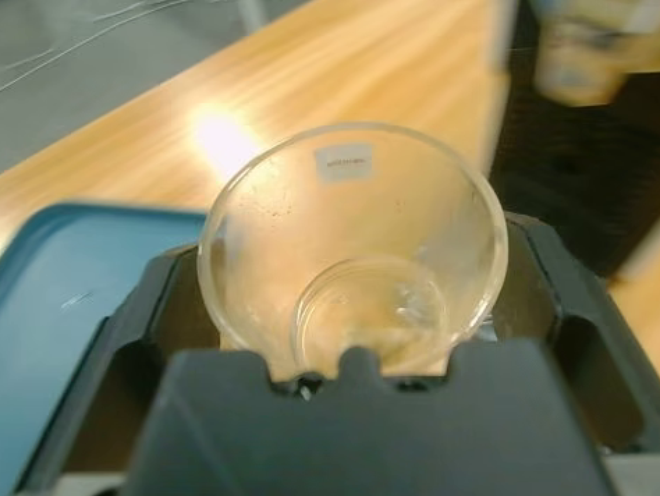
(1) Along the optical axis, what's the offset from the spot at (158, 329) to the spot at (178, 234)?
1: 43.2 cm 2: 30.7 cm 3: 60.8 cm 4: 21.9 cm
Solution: 4
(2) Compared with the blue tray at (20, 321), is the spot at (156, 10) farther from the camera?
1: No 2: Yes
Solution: 2
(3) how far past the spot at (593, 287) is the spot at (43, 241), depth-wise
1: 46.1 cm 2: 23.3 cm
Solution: 2
